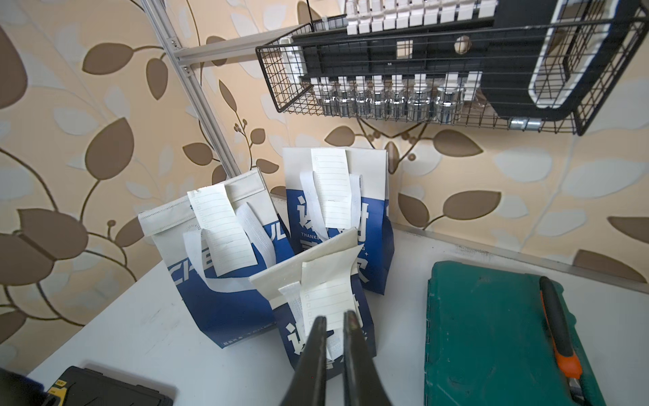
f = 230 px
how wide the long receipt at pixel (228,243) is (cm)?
around 6.2 cm
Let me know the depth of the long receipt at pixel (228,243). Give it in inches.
around 15.2 in
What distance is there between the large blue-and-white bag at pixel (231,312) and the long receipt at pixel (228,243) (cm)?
around 11.9 cm
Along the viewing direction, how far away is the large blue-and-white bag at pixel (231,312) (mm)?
around 403 mm
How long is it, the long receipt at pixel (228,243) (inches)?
around 5.5 in
